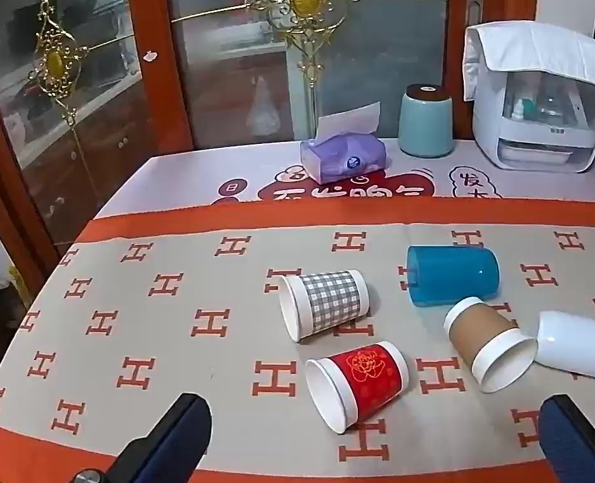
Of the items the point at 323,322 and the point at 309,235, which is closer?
the point at 323,322

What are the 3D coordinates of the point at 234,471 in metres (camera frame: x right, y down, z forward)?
(-0.067, 0.207, 0.312)

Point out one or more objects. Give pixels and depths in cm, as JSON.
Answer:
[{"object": "purple tissue pack", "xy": [344, 156], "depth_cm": 68.2}, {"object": "red paper cup", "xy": [359, 385], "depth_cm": 30.7}, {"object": "blue plastic cup", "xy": [453, 277], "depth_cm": 41.1}, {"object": "teal canister", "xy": [426, 122], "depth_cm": 70.1}, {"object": "brown paper cup", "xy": [490, 343], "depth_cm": 31.4}, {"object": "white cup", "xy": [576, 343], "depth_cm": 30.7}]

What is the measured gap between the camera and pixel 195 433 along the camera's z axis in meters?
0.102

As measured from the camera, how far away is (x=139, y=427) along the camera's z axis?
35.8cm

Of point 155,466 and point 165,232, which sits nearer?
point 155,466

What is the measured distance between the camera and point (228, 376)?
1.307 ft

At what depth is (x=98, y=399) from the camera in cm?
39.1

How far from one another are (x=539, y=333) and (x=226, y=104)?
0.806 metres

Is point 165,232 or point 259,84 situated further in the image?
point 259,84

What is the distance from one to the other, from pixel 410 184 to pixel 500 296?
0.297 metres

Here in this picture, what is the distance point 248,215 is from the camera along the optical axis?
644 millimetres

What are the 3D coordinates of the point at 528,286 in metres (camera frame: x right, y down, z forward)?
(0.295, 0.054, 0.437)

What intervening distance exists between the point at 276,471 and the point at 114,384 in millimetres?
226

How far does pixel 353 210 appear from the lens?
0.619 m

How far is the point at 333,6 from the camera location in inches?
28.19

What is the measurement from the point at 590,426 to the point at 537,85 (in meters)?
0.723

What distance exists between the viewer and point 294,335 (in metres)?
0.423
